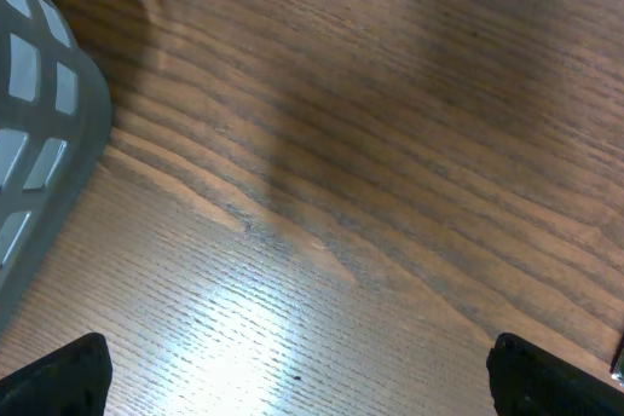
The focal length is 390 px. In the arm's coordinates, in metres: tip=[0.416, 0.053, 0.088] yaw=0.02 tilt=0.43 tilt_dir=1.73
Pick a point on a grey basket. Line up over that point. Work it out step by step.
Grey basket: pixel (9, 109)
Going straight down, the gripper lands at: (306, 280)
Gap right in the picture ≈ -0.091 m
Gap up in the picture ≈ 0.066 m
Picture right, in the arm's axes = (cos(yaw), sin(yaw)) = (cos(0.02), sin(0.02)) = (1.000, 0.020)
Picture up, in the arm's axes = (-sin(yaw), cos(yaw)) = (-0.020, 1.000)
Move = gap right × picture right + gap up × picture up = -0.091 × (1.000, 0.020) + 0.066 × (-0.020, 1.000) = (-0.092, 0.064) m
Target = tip + move = (0.416, 0.053) + (-0.092, 0.064) = (0.324, 0.117) m
Length of the move = √((-0.092)² + 0.064²) = 0.112 m
Lined up before moving (within 0.02 m)? 0.112 ≥ 0.02, so no
